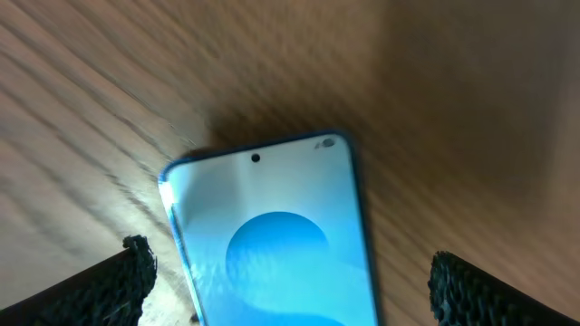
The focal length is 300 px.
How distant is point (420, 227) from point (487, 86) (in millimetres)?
67

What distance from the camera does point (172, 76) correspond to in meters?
0.113

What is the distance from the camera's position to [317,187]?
0.119 m

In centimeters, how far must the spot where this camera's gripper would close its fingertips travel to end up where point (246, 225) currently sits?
3.1

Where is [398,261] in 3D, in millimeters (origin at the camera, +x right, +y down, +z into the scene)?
(49, 45, 135)

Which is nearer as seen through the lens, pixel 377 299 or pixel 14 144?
pixel 14 144

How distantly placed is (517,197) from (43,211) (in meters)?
0.205

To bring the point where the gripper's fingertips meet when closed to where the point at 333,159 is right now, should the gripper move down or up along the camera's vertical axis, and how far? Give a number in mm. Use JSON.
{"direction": "up", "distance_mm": 35}

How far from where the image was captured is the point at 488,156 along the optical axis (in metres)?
0.130

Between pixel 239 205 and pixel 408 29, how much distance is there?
9.7cm

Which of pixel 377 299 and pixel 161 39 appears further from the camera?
pixel 377 299

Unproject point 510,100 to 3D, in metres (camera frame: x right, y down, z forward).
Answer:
(0.094, -0.027, 0.126)

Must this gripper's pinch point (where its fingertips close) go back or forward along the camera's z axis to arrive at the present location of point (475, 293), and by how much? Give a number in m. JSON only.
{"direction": "back", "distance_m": 0.020}

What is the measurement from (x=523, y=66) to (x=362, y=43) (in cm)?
7.0

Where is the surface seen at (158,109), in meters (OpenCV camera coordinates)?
(-0.052, -0.021, 0.114)

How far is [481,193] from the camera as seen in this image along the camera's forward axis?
0.435 ft

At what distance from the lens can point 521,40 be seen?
12.1 cm

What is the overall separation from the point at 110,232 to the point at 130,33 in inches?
3.16

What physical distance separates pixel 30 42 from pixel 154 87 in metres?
0.046

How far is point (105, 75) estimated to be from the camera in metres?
0.111

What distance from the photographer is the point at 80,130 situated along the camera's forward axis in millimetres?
114

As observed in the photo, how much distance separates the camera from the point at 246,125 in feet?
0.389

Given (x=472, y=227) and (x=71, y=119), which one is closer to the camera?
(x=71, y=119)

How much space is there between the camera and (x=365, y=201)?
12.9cm

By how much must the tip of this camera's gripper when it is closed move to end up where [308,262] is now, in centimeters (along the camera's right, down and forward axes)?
(0.8, 0.8, 2.9)
